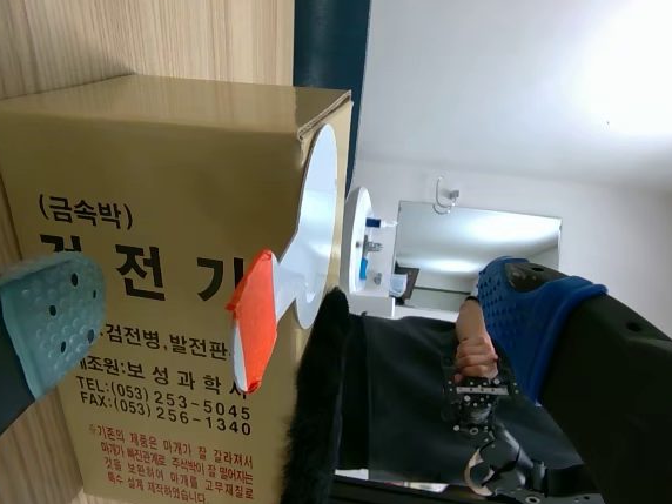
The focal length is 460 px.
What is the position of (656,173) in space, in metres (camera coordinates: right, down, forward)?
(1.778, -0.437, 2.534)

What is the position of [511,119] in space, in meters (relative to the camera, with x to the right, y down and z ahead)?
(0.859, -0.649, 2.252)

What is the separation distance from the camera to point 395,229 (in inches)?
117.62

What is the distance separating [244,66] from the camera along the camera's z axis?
368 millimetres

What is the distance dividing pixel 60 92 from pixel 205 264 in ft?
0.284

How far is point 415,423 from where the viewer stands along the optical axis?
92.7 centimetres

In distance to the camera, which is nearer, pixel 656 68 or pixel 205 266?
pixel 205 266

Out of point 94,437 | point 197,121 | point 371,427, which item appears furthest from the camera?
point 371,427

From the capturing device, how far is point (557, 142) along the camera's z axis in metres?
2.394

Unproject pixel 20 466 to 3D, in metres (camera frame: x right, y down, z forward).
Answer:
(-0.126, 0.086, 0.179)

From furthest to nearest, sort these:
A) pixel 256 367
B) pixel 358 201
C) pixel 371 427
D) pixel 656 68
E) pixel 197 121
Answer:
pixel 358 201 → pixel 656 68 → pixel 371 427 → pixel 197 121 → pixel 256 367

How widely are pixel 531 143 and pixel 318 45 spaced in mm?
2186

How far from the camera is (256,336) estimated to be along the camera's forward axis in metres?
0.100

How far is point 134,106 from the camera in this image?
0.146m

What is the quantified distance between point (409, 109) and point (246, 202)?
2.349 metres

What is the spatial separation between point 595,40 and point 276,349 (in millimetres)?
1927

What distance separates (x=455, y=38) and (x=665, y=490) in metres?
1.935

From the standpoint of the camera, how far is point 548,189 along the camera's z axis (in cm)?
283.5

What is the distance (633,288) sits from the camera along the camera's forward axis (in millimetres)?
2683

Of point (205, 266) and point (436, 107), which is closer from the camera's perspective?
point (205, 266)

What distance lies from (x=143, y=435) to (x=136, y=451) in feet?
0.041

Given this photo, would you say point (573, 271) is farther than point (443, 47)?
Yes

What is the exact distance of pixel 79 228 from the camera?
0.494 ft
